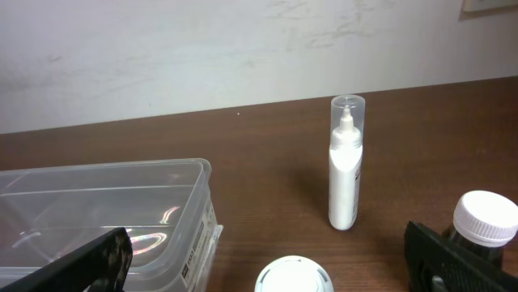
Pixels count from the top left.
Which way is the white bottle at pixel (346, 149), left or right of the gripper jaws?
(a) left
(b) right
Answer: (b) right
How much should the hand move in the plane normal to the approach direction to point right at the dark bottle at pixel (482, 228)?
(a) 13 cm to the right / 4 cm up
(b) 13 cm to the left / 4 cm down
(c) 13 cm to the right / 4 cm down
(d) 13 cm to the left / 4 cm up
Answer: (c) 13 cm to the right / 4 cm down
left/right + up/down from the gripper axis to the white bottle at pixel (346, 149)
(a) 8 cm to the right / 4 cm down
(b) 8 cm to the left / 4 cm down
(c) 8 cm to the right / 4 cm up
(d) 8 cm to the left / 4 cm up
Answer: (a) 8 cm to the right / 4 cm down
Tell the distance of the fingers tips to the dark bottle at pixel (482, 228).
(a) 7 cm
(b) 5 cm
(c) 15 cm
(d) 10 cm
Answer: (c) 15 cm
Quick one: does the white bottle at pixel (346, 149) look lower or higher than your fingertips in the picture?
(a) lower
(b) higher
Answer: (b) higher
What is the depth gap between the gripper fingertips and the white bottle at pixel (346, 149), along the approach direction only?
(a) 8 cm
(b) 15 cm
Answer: (b) 15 cm
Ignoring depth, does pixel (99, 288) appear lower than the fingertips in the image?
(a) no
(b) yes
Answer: (b) yes
